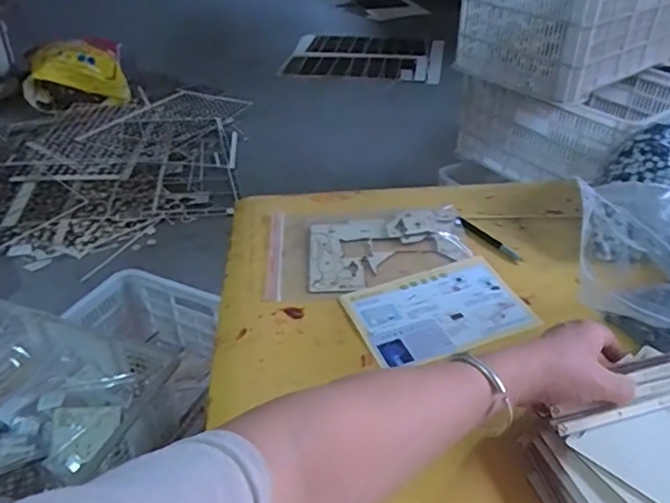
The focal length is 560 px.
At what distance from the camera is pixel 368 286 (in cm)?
71.8

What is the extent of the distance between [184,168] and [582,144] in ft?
6.002

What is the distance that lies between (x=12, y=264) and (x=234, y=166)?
3.718 ft

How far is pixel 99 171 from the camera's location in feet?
8.733

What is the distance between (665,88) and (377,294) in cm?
145.3

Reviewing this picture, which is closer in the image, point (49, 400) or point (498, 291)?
point (498, 291)

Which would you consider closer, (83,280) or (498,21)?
(498,21)

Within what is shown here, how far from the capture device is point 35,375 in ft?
3.436

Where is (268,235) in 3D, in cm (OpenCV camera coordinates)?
(-9.7, -2.4, 82.4)

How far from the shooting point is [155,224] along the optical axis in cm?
232.5

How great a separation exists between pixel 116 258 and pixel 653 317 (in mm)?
1942

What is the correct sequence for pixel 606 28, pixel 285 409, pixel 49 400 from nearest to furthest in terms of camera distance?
pixel 285 409 → pixel 49 400 → pixel 606 28

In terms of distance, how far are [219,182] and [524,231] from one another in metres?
2.061

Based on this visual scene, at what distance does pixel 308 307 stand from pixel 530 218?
0.387 meters

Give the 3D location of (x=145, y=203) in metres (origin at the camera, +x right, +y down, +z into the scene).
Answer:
(-0.796, -0.201, 2.387)

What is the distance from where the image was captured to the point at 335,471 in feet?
1.021

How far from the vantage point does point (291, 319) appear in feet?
2.200

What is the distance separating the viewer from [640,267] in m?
0.681

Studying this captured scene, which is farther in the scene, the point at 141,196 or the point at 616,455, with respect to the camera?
the point at 141,196

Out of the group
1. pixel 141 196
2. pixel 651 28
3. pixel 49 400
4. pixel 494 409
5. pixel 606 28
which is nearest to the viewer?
pixel 494 409

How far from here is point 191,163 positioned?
108.22 inches

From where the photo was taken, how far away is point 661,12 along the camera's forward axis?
152.6 cm

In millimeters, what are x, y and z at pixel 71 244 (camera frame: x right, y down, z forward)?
(-1018, -28, 2204)
